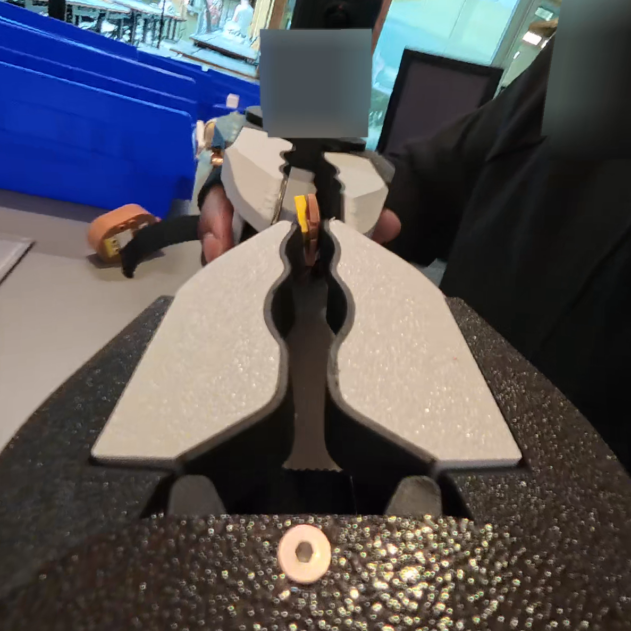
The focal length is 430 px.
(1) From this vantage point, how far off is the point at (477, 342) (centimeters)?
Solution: 8.5
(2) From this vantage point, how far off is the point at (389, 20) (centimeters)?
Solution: 423.9
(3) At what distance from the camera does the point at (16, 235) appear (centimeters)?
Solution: 29.4
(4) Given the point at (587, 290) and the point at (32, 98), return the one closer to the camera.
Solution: point at (587, 290)
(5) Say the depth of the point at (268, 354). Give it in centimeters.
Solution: 8.1
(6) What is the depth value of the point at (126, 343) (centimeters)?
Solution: 8.3
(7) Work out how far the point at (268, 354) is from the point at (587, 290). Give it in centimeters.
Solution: 23.2
